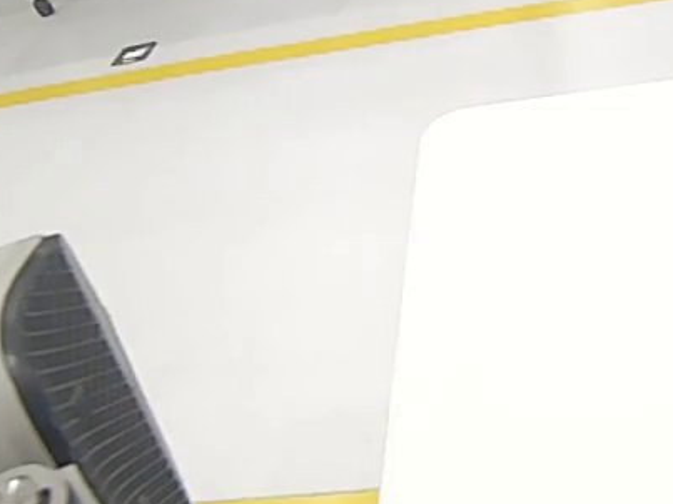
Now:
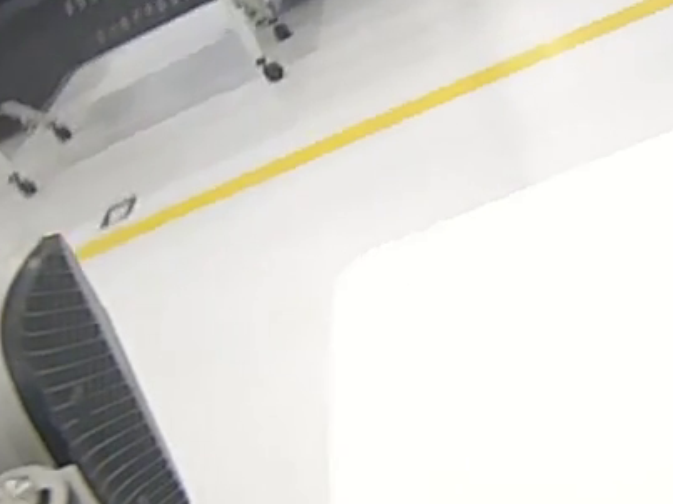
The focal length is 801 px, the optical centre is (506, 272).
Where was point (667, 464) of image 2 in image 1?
out of view
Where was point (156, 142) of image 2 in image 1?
out of view
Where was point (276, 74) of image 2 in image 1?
out of view
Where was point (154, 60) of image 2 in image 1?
out of view
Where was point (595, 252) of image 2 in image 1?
out of view
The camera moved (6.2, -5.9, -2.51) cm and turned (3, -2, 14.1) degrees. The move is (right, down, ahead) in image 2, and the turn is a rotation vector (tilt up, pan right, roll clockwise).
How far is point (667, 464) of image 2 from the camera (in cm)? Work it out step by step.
Match in image 1: out of view, so can't triangulate
Depth by eye ≈ 36.1 cm
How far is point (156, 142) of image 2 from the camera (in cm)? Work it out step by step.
Match in image 1: out of view, so can't triangulate
Depth by eye ≈ 272.0 cm
